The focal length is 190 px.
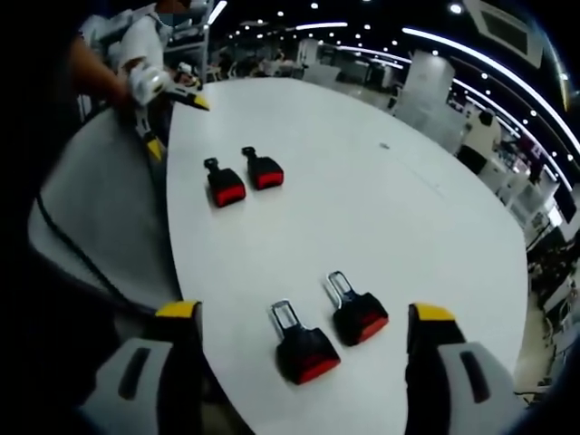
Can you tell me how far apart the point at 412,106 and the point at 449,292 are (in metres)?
2.93

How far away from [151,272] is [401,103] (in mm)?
3219

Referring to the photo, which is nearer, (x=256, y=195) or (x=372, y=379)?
(x=372, y=379)

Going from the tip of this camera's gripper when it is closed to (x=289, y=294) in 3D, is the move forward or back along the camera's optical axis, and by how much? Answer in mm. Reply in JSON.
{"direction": "forward", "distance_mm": 83}

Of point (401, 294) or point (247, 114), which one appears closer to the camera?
point (401, 294)

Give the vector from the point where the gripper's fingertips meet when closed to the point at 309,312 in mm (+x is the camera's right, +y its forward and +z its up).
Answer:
(11, 72, -38)

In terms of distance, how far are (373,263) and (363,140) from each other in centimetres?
43.8

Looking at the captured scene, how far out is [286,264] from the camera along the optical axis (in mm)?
235

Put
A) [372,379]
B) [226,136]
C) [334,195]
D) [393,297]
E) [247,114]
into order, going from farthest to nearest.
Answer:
[247,114], [226,136], [334,195], [393,297], [372,379]

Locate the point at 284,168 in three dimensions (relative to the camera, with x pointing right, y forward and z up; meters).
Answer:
(-0.024, 0.371, 0.109)

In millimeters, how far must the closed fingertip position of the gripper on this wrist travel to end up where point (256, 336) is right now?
86

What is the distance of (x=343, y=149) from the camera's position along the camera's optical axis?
1.520ft

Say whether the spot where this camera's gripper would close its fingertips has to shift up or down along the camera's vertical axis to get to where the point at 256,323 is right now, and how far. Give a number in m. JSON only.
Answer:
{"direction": "down", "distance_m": 0.046}

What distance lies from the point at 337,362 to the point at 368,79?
5.11 metres

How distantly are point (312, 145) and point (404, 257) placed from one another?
13.44 inches

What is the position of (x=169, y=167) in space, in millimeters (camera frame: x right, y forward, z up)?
(-279, 343, 122)

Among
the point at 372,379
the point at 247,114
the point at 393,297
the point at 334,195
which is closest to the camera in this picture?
the point at 372,379

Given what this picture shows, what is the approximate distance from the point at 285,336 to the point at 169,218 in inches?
9.41

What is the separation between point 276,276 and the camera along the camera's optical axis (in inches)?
8.72

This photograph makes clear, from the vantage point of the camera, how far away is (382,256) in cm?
25.8

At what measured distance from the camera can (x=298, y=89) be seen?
106.0 centimetres

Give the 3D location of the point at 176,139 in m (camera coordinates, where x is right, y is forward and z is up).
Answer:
(-0.344, 0.436, 0.241)

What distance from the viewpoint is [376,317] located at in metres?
0.17

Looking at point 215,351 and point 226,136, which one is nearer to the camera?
point 215,351

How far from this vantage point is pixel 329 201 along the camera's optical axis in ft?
1.05

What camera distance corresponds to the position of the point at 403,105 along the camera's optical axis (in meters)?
2.14

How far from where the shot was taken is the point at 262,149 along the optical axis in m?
0.41
